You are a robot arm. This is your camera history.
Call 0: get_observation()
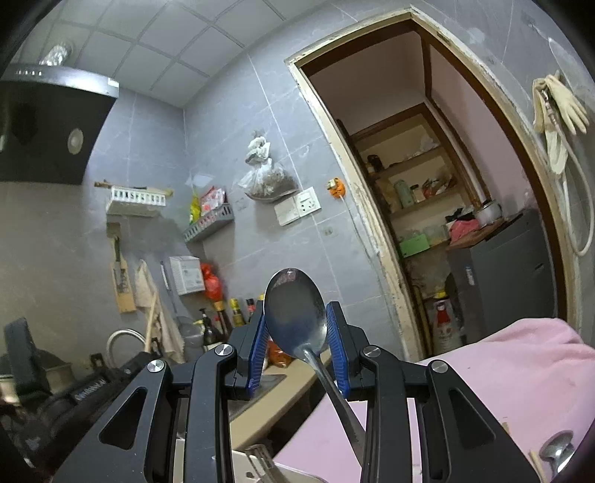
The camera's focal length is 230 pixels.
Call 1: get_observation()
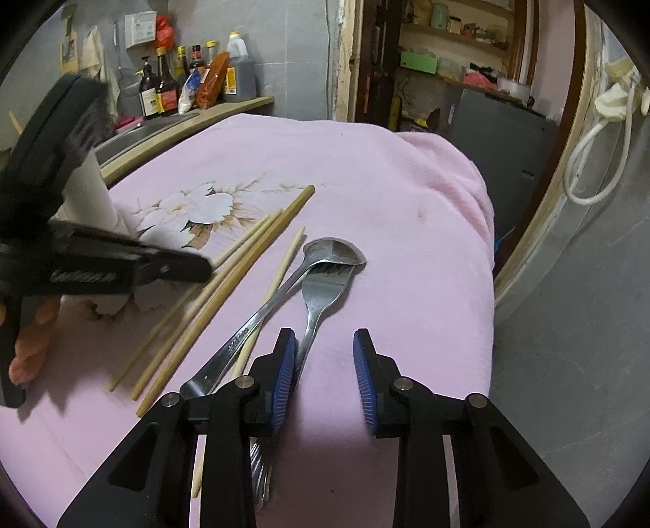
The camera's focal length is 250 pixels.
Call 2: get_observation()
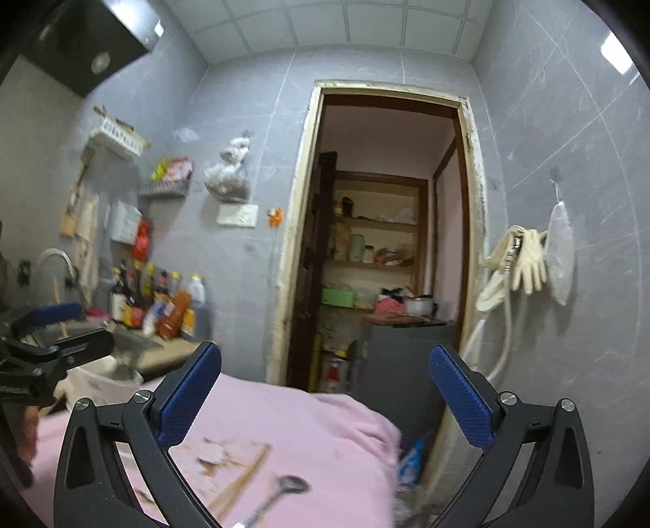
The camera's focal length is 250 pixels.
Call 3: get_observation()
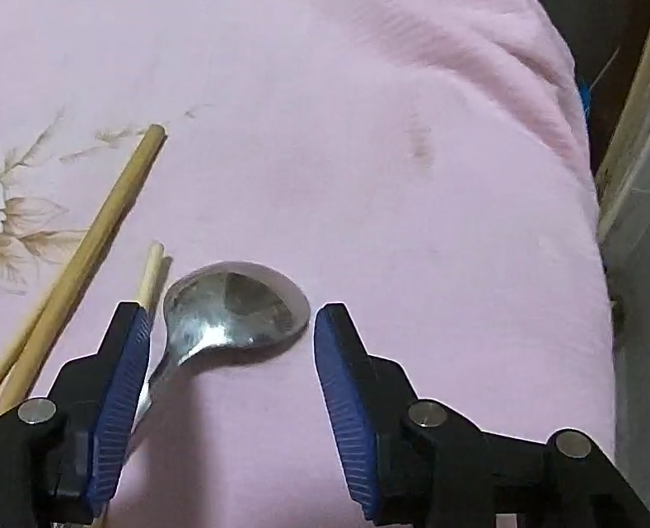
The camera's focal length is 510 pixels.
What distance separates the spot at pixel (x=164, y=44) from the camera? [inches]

Somewhere near 9.5 inches.

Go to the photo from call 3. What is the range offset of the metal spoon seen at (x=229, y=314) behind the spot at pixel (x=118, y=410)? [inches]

Just about 2.3 inches.

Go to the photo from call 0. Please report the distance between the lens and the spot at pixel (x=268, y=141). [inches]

The depth is 34.5 inches.

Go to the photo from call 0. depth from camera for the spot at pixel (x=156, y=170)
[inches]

Around 37.1 inches.

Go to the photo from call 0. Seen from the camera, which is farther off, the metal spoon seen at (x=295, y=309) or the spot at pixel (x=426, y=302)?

The spot at pixel (x=426, y=302) is farther.

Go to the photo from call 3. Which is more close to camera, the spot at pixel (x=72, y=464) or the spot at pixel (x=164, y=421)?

The spot at pixel (x=72, y=464) is nearer.

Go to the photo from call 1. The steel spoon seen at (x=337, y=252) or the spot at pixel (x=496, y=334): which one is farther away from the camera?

The spot at pixel (x=496, y=334), by depth.

